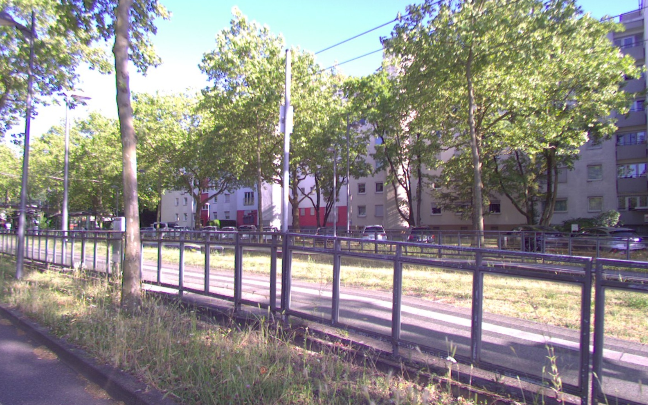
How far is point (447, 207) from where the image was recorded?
128 feet

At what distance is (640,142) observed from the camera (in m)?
35.5

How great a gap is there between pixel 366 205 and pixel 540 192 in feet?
62.7

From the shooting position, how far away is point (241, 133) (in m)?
29.8

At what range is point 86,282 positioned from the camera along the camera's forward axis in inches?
313

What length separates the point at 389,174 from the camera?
3826 cm

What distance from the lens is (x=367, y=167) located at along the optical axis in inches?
1681

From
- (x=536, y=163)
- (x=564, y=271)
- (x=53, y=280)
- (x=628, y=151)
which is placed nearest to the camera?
(x=53, y=280)

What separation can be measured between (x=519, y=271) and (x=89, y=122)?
140 feet

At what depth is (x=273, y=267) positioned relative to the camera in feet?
43.3

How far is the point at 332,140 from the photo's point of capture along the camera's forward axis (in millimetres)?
27243

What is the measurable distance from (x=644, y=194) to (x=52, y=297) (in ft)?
139

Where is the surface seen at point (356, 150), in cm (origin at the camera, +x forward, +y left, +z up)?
(4194, -335, 515)

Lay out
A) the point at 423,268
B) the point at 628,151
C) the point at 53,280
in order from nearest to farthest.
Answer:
the point at 53,280 → the point at 423,268 → the point at 628,151

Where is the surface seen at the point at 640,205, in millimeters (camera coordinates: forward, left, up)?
(35138, -27176, -261)

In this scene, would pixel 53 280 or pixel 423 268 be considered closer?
pixel 53 280

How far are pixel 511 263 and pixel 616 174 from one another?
30882 mm

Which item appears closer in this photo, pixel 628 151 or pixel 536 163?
pixel 628 151

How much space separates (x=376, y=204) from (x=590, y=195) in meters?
21.8

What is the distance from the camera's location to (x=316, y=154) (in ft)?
85.1

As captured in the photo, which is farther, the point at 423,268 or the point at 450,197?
the point at 450,197

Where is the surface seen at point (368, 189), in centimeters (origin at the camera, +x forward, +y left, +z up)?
(5021, -551, 159)

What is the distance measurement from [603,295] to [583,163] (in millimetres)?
34686
